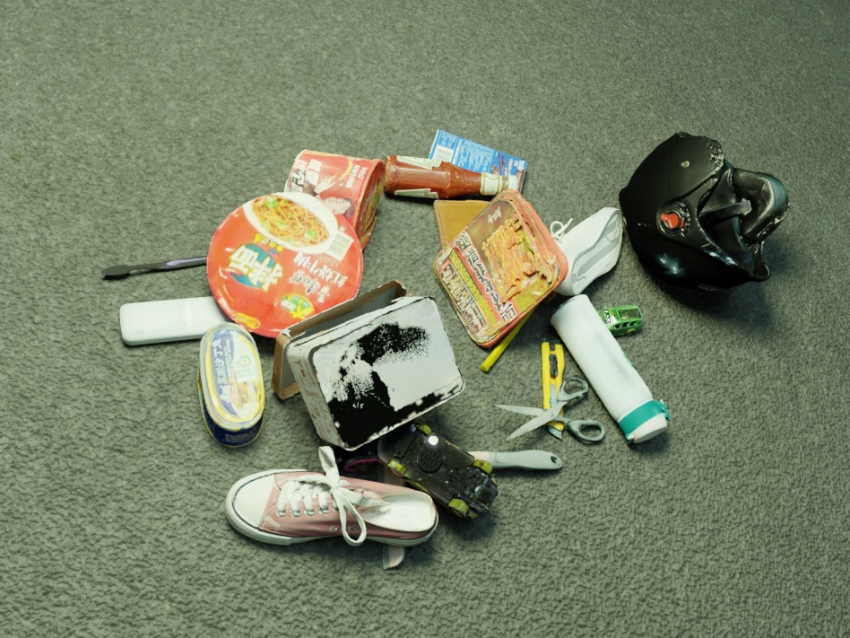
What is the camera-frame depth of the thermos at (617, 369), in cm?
117.1
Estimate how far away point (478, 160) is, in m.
1.320
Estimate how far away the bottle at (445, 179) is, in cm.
126.7
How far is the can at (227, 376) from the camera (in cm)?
99.2
